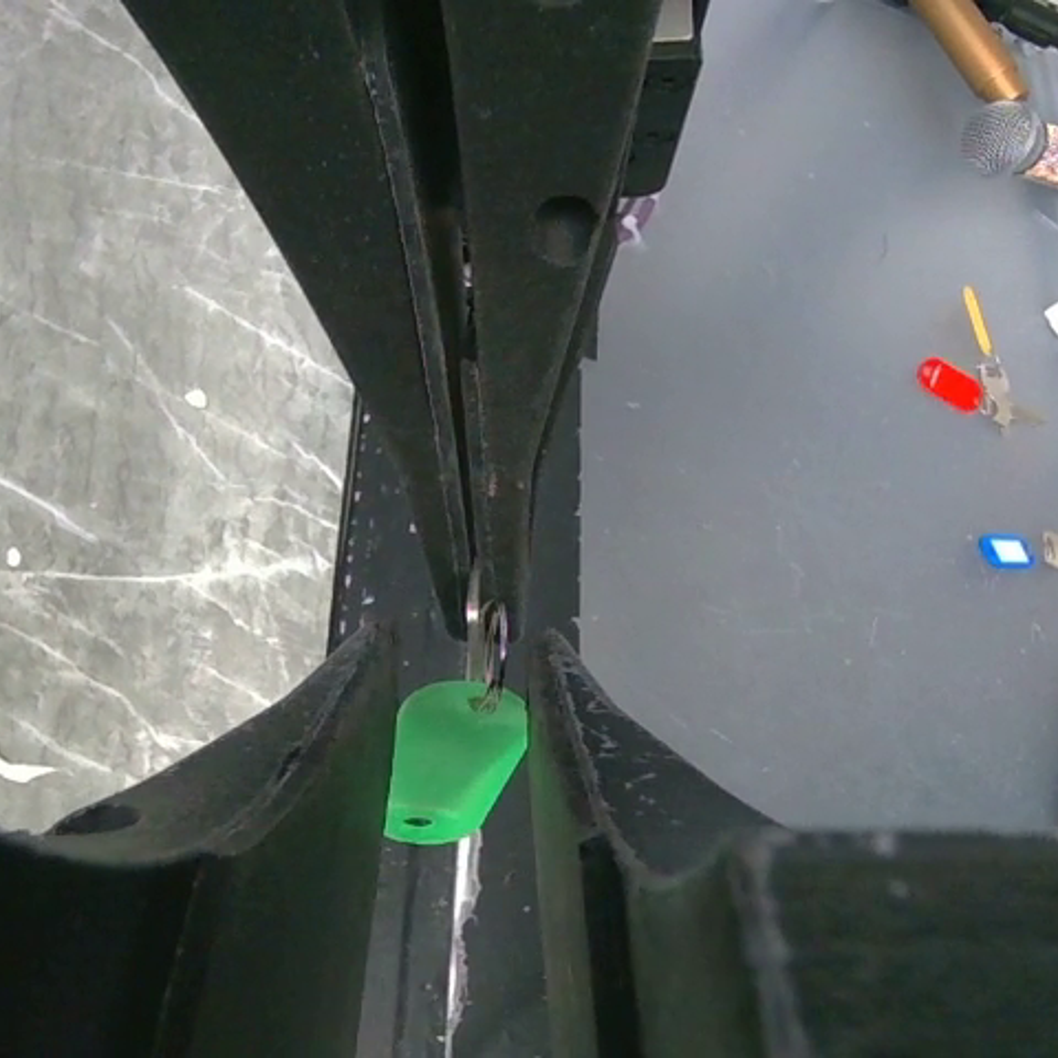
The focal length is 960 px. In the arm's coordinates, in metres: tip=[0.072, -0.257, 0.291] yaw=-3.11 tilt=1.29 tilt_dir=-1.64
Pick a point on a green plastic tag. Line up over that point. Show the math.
Green plastic tag: at (459, 748)
Spot straight below the gripper: (461, 646)
Error right in the picture ≈ 0.005 m
Error up in the picture ≈ -0.013 m
Picture right, in the arm's axes = (cos(yaw), sin(yaw)) = (cos(-3.11), sin(-3.11)) = (-1.000, -0.032)
Picture up, in the arm's axes = (-sin(yaw), cos(yaw)) = (0.032, -1.000)
Move = error right · picture right + error up · picture up = 0.005 · (-1.000, -0.032) + (-0.013) · (0.032, -1.000) = (-0.005, 0.013) m
Target = tip + move = (0.072, -0.257) + (-0.005, 0.013) = (0.067, -0.244) m
Length of the move = √((-0.005)² + 0.013²) = 0.014 m
Lined up before moving (within 0.02 m)? 0.014 < 0.02, so yes
